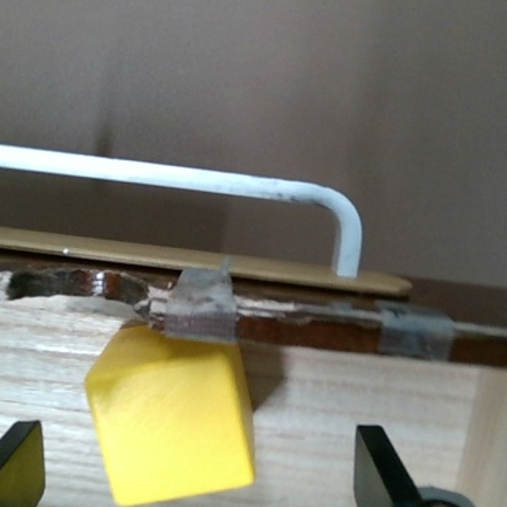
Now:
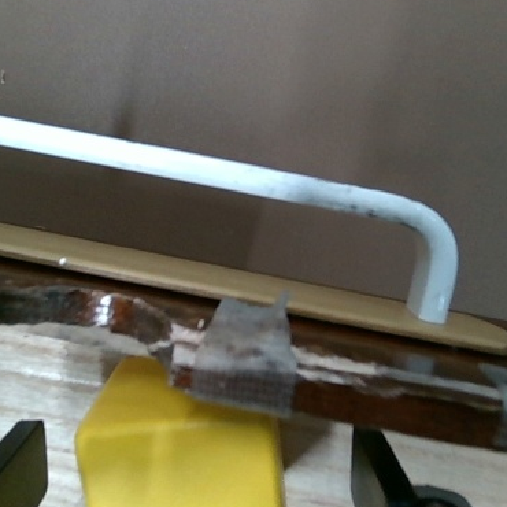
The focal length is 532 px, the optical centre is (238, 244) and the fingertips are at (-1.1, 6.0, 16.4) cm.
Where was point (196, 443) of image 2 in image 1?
[175, 376]
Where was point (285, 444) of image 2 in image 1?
[252, 388]
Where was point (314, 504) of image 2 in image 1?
[280, 438]
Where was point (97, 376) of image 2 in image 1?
[98, 346]
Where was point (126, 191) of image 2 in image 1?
[112, 199]
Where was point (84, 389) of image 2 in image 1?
[87, 358]
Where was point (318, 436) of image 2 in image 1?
[278, 381]
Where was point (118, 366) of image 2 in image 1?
[114, 334]
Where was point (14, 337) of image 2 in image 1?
[28, 320]
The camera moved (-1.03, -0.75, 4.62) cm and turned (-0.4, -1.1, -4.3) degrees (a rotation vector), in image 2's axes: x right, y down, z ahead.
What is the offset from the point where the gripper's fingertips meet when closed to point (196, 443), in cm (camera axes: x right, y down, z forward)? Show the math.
Match in image 1: (175, 376)
Lens distortion: small
With the camera's turn undone = (175, 376) rotated by (0.4, 1.1, 4.3) degrees = (176, 367)
Disparity in y = 367 - 443 = -76 px
Pixels from centre = 367 - 244 = 123 px
Depth = (focal length * move down - pixels from centre * move ahead) / disparity = (532 * (-0.75) - 123 * 4.62) / (-76) = (-399 - 568.26) / (-76) = -967.26 / (-76) = 12.7 cm
Right of the camera = (x - centre x) * depth / focal length = (196 - 238) * 12.7 / 532 = -1.0 cm
Down from the camera = (y - centre y) * depth / focal length = (443 - 244) * 12.7 / 532 = 4.8 cm
From the fingertips = (right, down, depth) - fingertips = (-1.0, 4.8, 12.7) - (-1.1, 6.0, 16.4) = (0.1, -1.2, -3.7) cm
Between the fingers? maybe
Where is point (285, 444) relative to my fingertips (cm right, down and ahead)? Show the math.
Match in image 1: (252, 388)
Lens distortion: small
With the camera's turn undone = (252, 388) rotated by (0.4, 1.1, 4.3) degrees = (251, 385)
Disparity in y = 385 - 444 = -59 px
Pixels from centre = 385 - 244 = 141 px
Depth = (focal length * move down - pixels from centre * move ahead) / disparity = (532 * (-0.75) - 141 * 4.62) / (-59) = (-399 - 651.42) / (-59) = -1050.42 / (-59) = 17.8 cm
Right of the camera = (x - centre x) * depth / focal length = (285 - 238) * 17.8 / 532 = 1.6 cm
Down from the camera = (y - centre y) * depth / focal length = (444 - 244) * 17.8 / 532 = 6.7 cm
From the fingertips = (right, down, depth) - fingertips = (1.6, 6.7, 17.8) - (-1.1, 6.0, 16.4) = (2.7, 0.7, 1.4) cm
Between the fingers? maybe
